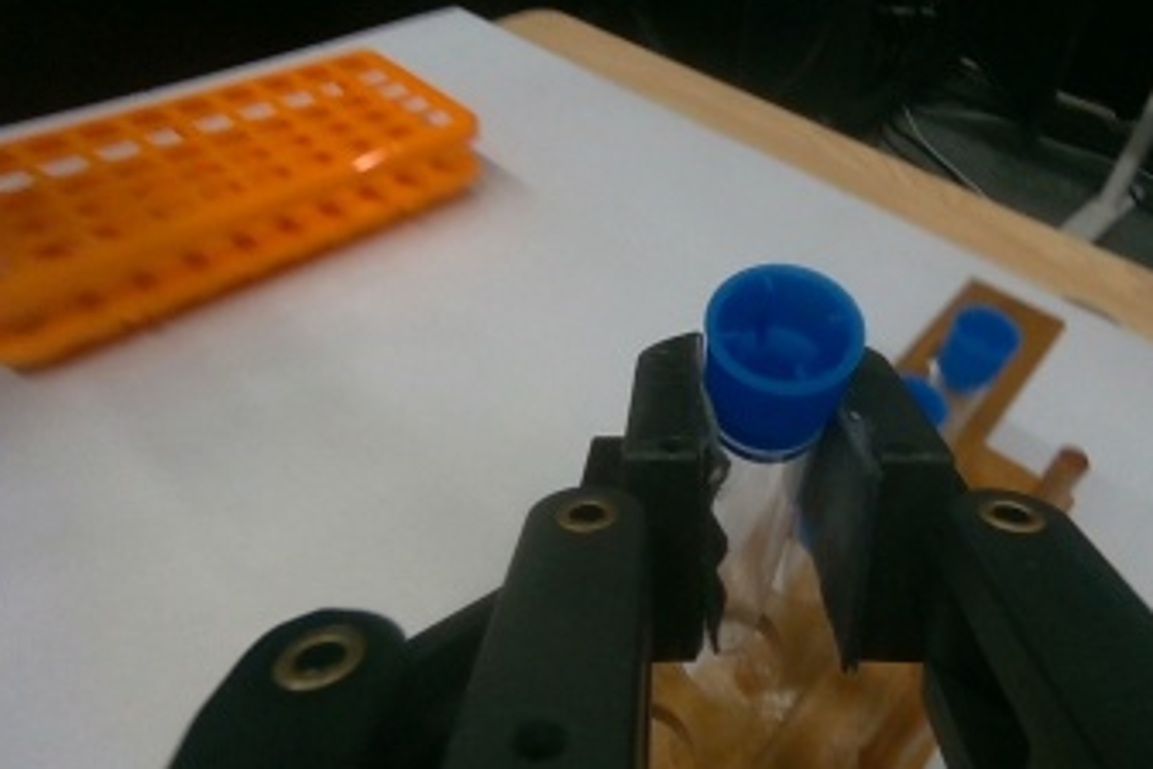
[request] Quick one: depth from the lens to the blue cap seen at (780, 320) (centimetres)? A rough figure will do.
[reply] 8 centimetres
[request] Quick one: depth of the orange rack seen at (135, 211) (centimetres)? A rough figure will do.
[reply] 33 centimetres
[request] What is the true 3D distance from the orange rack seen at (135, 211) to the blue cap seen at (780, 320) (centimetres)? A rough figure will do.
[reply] 36 centimetres
